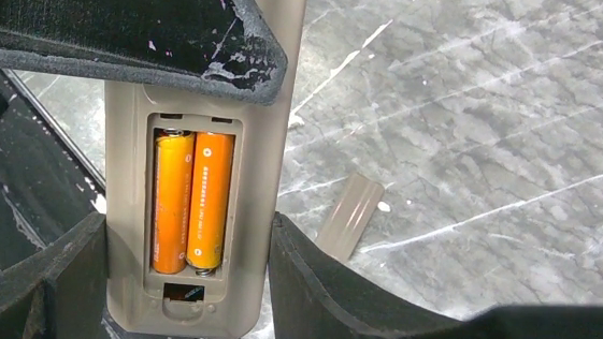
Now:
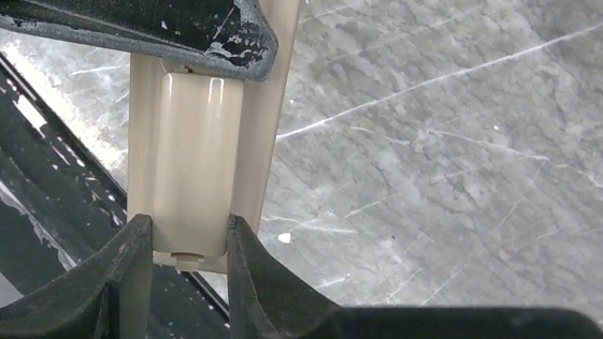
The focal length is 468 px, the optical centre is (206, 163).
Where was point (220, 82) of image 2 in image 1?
moved
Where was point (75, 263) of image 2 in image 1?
out of view
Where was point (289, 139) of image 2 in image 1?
[407, 248]
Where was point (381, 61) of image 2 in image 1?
[527, 152]
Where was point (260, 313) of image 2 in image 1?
on the gripper
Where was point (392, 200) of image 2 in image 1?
hidden
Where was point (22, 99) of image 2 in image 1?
[99, 198]
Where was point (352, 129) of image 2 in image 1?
[490, 237]
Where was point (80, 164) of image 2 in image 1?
hidden
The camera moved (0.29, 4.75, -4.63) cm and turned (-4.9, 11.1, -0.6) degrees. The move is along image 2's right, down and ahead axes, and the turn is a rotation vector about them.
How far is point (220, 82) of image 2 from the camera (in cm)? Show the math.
In image 1: it moved, so can't triangulate
Depth by eye ≈ 13.6 cm
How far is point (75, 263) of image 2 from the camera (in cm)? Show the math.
In image 1: out of view, so can't triangulate
Depth by eye ≈ 38.6 cm
